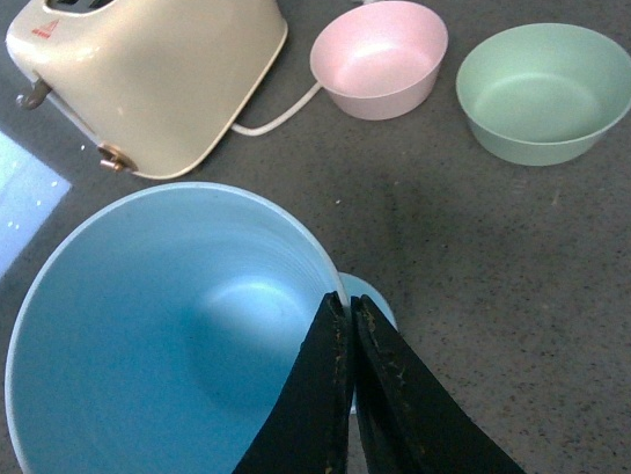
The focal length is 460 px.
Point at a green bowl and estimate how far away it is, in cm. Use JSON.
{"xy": [547, 92], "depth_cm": 37.1}
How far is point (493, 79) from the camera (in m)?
0.385
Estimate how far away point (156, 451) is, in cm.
12.9
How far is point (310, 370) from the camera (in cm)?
7.4
